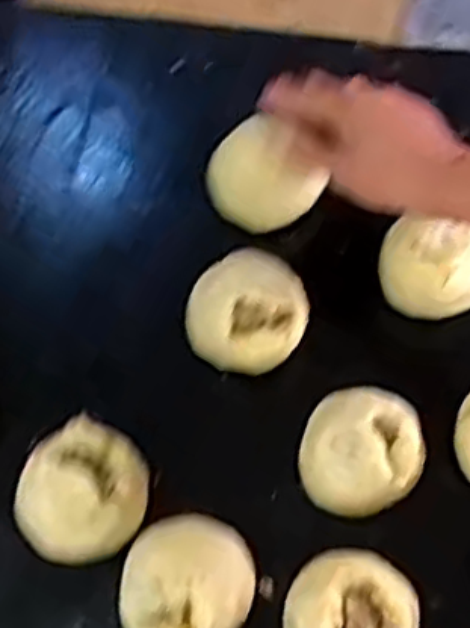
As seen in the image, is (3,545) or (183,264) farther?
(183,264)

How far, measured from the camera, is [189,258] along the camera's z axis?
701 mm

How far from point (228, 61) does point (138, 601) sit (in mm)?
426

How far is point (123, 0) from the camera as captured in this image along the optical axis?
31.77 inches

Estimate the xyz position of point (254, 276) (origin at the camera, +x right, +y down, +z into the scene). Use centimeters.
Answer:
(1.3, -2.4, 57.3)

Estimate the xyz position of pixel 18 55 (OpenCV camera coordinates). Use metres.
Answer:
(-0.171, -0.204, 0.717)

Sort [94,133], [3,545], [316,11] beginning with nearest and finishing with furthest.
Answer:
[3,545], [94,133], [316,11]

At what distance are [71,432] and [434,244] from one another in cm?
26.3

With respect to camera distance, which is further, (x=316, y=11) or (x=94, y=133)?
(x=316, y=11)

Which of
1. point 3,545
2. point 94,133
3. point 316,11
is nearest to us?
point 3,545

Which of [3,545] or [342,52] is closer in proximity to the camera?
[3,545]

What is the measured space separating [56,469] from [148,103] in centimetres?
31.3

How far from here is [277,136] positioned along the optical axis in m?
0.581

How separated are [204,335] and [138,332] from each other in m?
0.151

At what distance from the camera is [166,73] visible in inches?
27.96

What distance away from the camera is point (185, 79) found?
71.2cm

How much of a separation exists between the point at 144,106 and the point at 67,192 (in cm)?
9.0

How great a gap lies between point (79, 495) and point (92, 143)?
11.72 inches

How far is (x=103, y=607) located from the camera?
55.7cm

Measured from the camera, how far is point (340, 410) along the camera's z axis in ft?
1.786

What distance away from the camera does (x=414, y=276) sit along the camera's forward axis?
59.0cm

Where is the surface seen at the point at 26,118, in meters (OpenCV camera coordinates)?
(-0.162, -0.151, 0.701)

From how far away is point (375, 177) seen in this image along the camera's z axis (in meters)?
0.526
